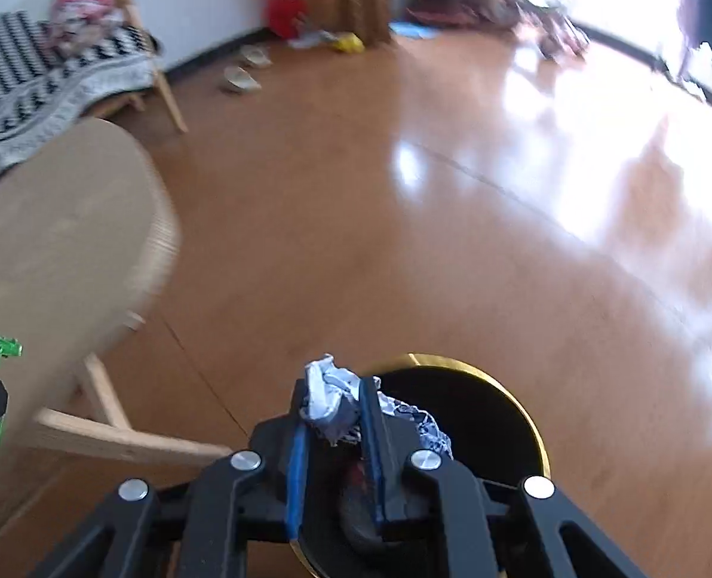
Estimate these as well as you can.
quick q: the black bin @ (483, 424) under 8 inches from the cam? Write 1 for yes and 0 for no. 0
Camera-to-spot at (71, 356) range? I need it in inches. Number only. 6.7
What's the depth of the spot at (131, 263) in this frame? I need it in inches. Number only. 7.9
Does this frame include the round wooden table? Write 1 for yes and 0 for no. 1
